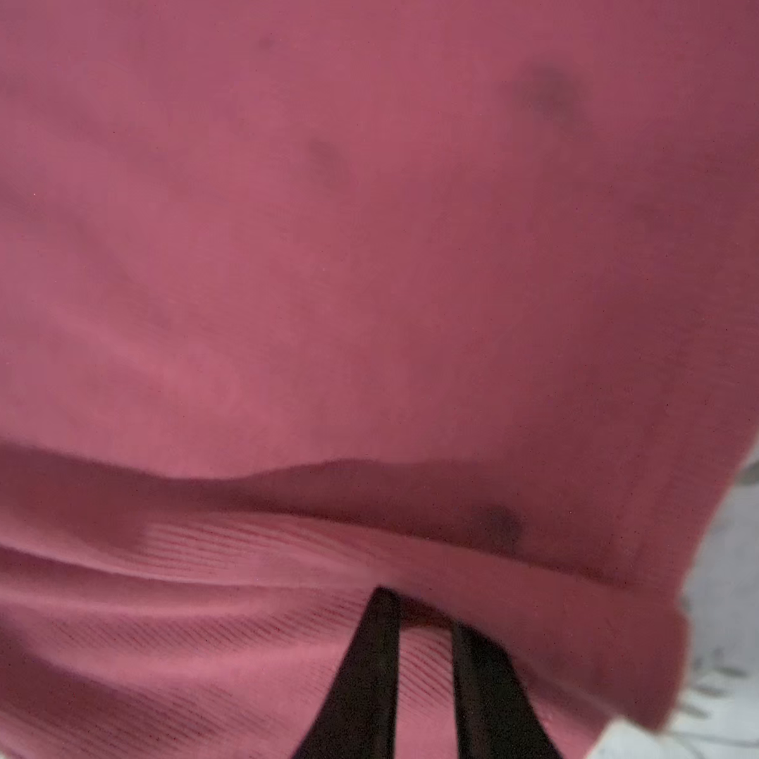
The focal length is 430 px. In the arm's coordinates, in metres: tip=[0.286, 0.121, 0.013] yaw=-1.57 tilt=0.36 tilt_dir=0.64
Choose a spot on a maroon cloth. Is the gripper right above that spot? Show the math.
Maroon cloth: at (307, 302)
Spot straight below the gripper: (428, 614)
Error right in the picture ≈ -0.023 m
Error up in the picture ≈ 0.064 m
Picture right, in the arm's axes = (cos(yaw), sin(yaw)) = (cos(-1.57), sin(-1.57)) = (0.001, -1.000)
Picture up, in the arm's axes = (-sin(yaw), cos(yaw)) = (1.000, 0.001)
Move = error right × picture right + error up × picture up = -0.023 × (0.001, -1.000) + 0.064 × (1.000, 0.001) = (0.064, 0.023) m
Goal = tip + move = (0.286, 0.121) + (0.064, 0.023) = (0.350, 0.144) m
Length of the move = √(0.064² + 0.023²) = 0.068 m
Lined up (within 0.02 m)? 0.068 ≥ 0.02, so no
